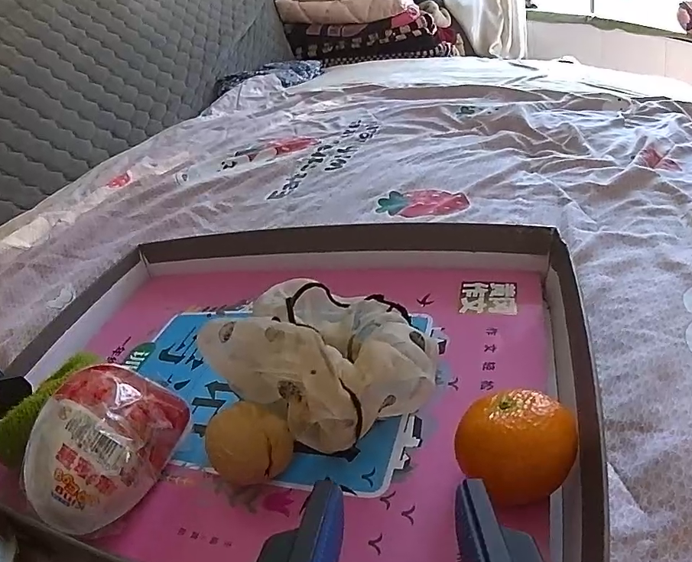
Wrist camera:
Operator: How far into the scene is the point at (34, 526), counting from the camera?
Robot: 4.9 inches or so.
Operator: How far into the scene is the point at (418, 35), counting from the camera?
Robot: 65.9 inches or so.
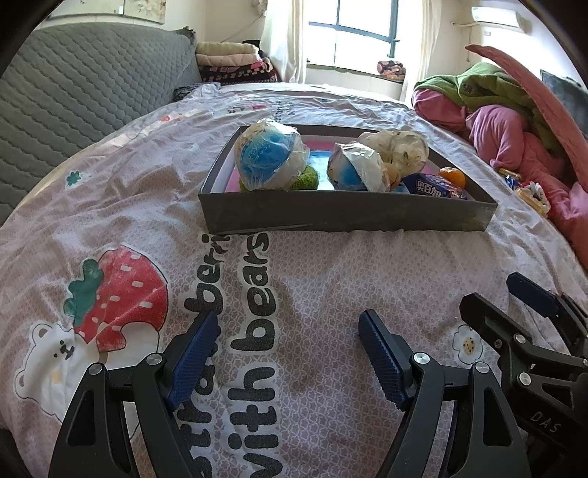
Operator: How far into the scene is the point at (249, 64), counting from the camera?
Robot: 52.1 inches or so.
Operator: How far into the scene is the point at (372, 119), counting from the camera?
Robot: 20.6 inches or so.
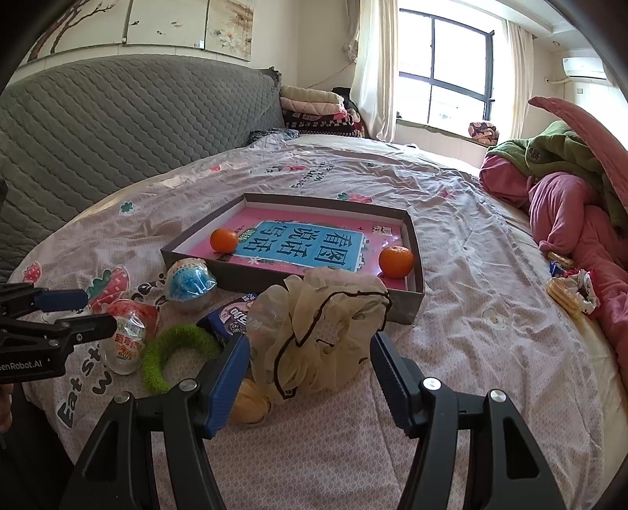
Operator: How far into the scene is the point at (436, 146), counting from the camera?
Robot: 89.8 inches or so.
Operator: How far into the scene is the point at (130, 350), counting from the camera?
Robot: 6.0 inches or so.
